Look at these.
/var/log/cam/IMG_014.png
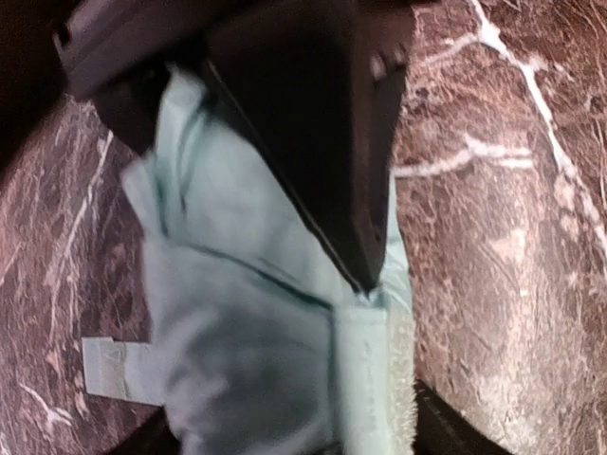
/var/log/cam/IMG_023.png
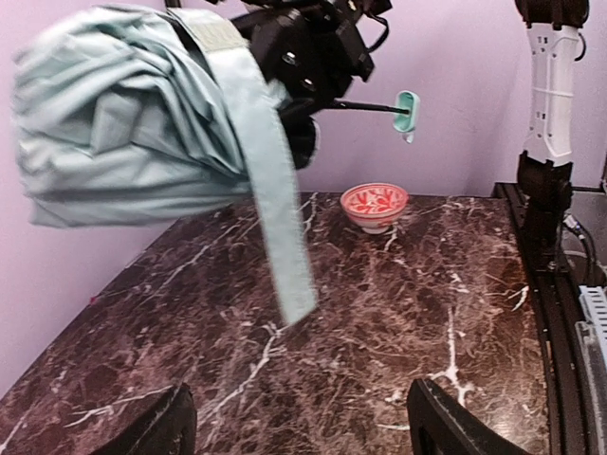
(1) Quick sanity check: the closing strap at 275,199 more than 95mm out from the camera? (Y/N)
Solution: Y
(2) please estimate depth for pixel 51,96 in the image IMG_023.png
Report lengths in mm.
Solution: approximately 84mm
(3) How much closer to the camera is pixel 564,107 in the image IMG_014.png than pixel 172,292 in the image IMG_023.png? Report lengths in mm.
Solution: 409mm
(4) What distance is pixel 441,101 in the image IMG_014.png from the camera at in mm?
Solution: approximately 121mm
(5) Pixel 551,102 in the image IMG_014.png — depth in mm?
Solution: approximately 106mm
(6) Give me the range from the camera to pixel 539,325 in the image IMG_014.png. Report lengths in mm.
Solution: approximately 91mm
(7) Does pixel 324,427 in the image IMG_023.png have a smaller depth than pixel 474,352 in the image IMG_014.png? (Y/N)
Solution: N
